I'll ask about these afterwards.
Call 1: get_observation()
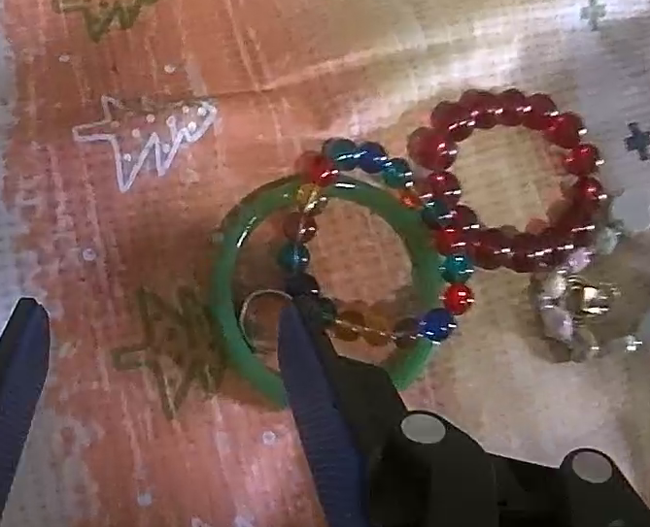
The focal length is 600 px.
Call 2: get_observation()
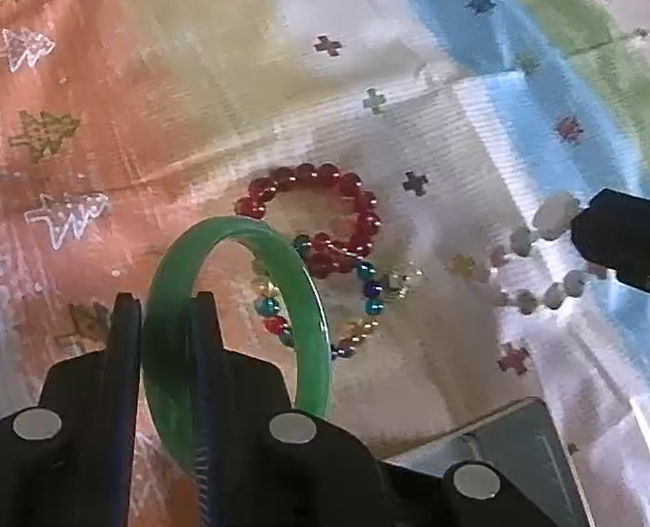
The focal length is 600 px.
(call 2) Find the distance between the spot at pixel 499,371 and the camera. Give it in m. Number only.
0.303
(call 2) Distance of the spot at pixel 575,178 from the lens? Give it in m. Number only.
0.380
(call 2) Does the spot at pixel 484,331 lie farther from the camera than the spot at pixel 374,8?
no
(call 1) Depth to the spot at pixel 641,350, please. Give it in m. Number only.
0.203
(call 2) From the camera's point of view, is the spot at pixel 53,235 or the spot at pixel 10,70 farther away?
spot at pixel 10,70
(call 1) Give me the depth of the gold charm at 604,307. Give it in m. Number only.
0.203
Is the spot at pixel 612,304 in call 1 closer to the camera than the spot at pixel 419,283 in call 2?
yes
